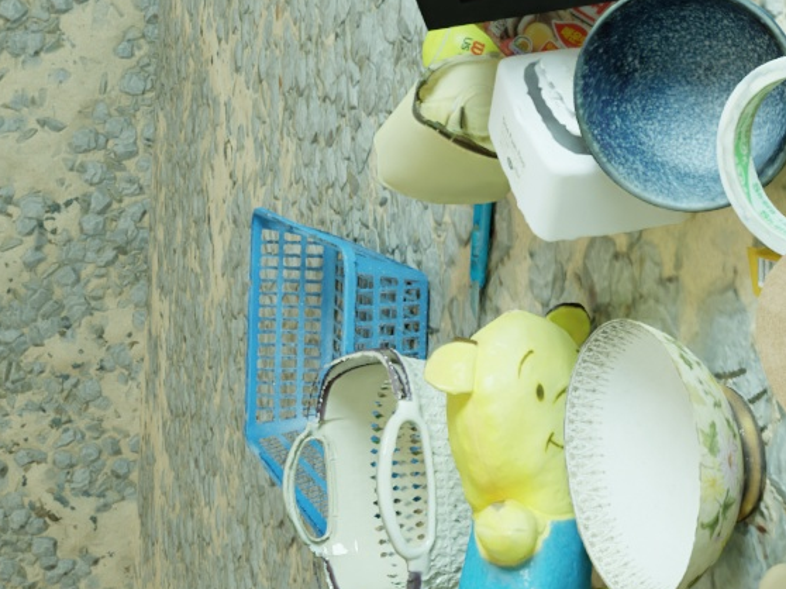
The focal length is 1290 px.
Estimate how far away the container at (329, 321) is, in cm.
123.1
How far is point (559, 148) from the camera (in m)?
0.667
